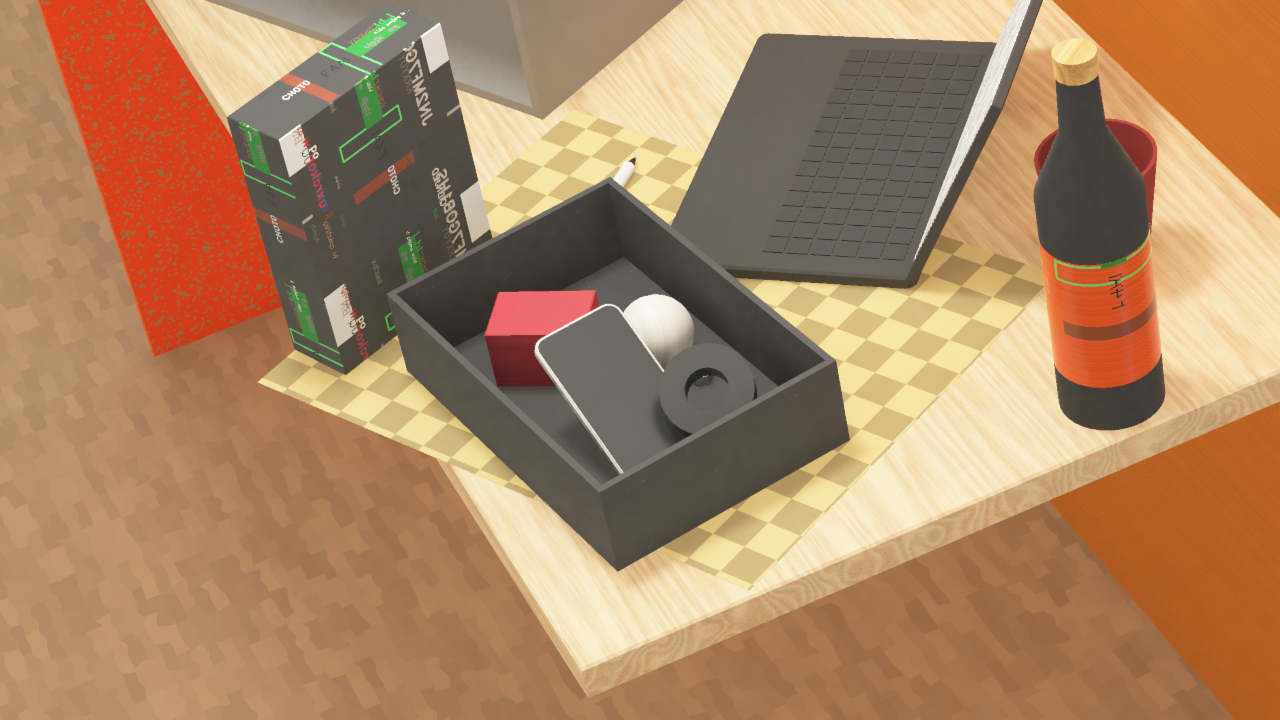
> 7 metres: is the spot at <54, 264> farther than that from the camera?
No.
> Estimate depth: the bottle near <1096, 259>. In metres, please.
2.47 metres.
> How far do you reckon the bottle near <1096, 259> is from the spot at <1151, 338> (metres)?
0.10 metres.
> Estimate how far the phone near <610, 385> lies from the ball near <661, 326> in the physical scene. In metres, please.
0.07 metres.
> Is the phone near <610, 385> at a shallower depth than the spot at <282, 349>?
Yes.
> Is the ball near <661, 326> in front of the spot at <413, 450>, as seen from the camera?
Yes.
> Which of these is closer to the viewer: the spot at <1151, 338> or the spot at <490, 688>?
The spot at <1151, 338>.
> How far is the spot at <632, 390> from where the picture was taken (metres)?
2.61 metres.
